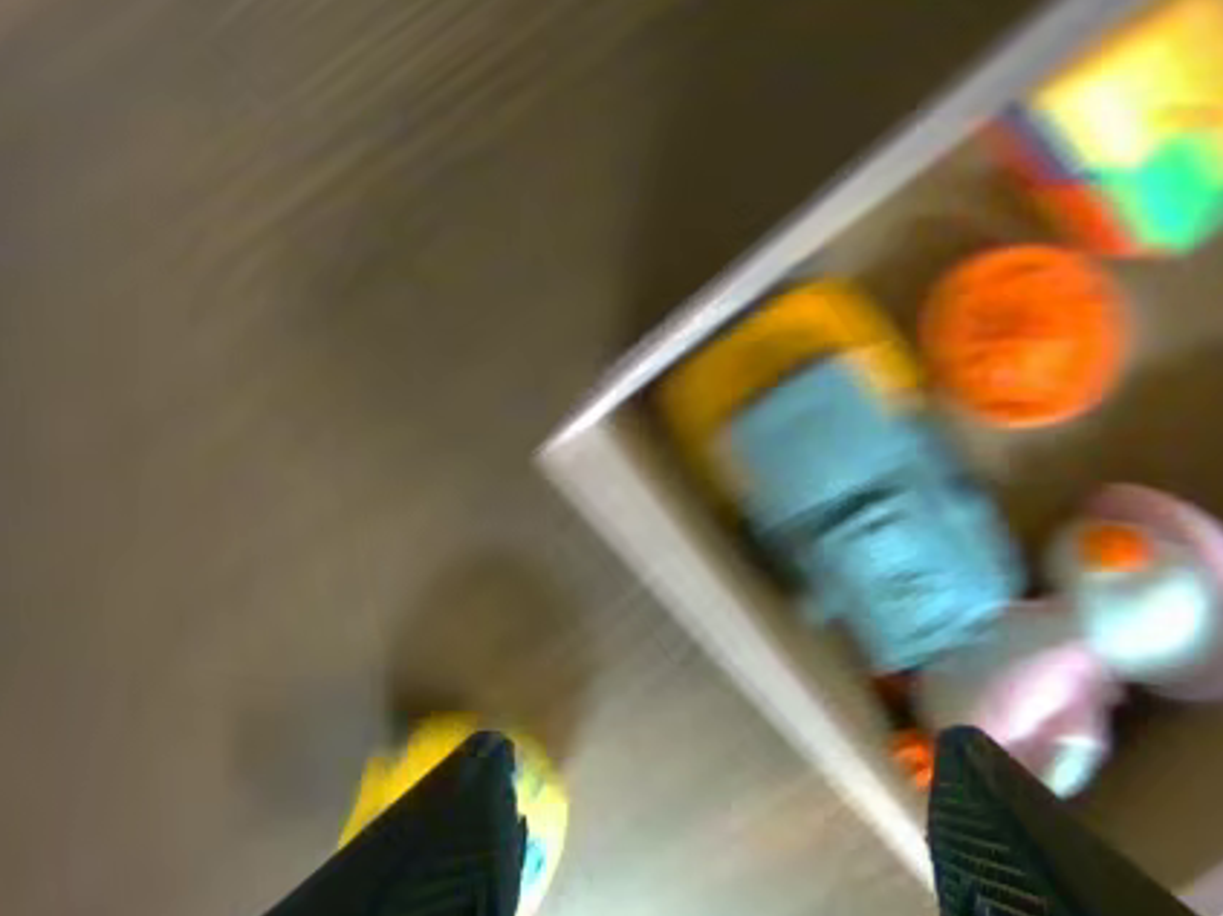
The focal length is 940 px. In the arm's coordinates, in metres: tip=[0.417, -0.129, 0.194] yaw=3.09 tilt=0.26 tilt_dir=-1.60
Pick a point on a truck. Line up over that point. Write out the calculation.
Truck: pixel (863, 504)
Going straight down, the gripper lands at: (739, 468)
Offset right in the image ≈ 0.030 m
Offset up in the image ≈ -0.006 m
Image right, in the arm's axes = (cos(yaw), sin(yaw)) = (cos(3.09), sin(3.09)) = (-0.999, 0.052)
Image up, in the arm's axes = (-sin(yaw), cos(yaw)) = (-0.052, -0.999)
Move = offset right * image right + offset up * image up = 0.030 * (-0.999, 0.052) + (-0.006) * (-0.052, -0.999) = (-0.030, 0.008) m
Target = tip + move = (0.417, -0.129) + (-0.030, 0.008) = (0.387, -0.121) m
Length of the move = sqrt((-0.030)^2 + 0.008^2) = 0.031 m
Already lined up (within 0.02 m)? 0.031 >= 0.02, so no
